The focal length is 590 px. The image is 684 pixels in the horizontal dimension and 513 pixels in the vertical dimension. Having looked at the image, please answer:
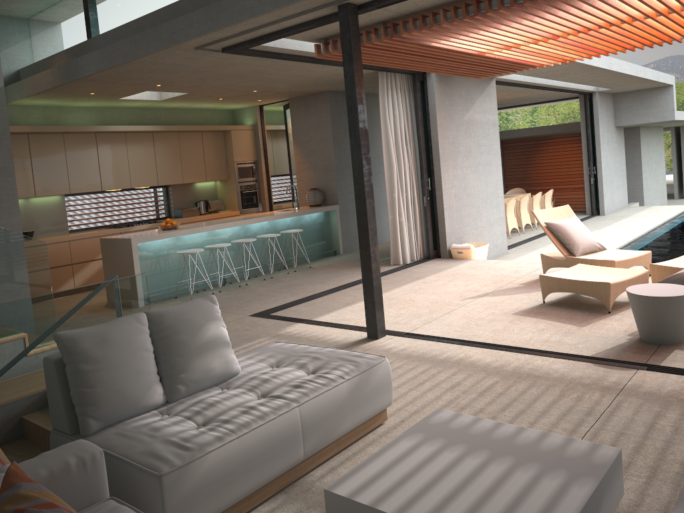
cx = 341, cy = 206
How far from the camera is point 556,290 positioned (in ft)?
19.4

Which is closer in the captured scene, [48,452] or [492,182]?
[48,452]

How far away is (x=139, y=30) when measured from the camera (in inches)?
272

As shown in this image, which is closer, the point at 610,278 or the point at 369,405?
the point at 369,405

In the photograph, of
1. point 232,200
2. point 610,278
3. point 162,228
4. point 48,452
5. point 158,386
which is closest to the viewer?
point 48,452

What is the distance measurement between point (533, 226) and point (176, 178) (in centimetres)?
861

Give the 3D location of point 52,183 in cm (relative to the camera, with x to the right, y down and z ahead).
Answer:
(-442, -36, 901)

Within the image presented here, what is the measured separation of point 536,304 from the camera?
6.02 m

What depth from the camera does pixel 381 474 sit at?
247cm

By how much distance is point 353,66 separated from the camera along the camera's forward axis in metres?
5.09

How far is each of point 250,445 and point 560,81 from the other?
1259 cm

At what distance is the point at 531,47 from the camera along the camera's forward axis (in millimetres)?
6926

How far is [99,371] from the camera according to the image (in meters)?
2.83

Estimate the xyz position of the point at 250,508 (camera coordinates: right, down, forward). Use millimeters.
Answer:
(-419, 1388, 2715)

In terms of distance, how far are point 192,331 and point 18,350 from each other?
0.95 metres

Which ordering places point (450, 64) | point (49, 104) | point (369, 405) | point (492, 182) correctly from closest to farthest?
point (369, 405) < point (450, 64) < point (49, 104) < point (492, 182)

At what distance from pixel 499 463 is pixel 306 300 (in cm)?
477

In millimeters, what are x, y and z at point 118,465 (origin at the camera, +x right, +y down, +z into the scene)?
(-952, 1101, 2515)

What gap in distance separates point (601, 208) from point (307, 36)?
39.6ft

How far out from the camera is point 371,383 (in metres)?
3.36

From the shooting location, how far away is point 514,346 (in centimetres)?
479

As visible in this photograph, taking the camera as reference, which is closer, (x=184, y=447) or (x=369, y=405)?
(x=184, y=447)

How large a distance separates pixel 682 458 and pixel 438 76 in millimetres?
7202
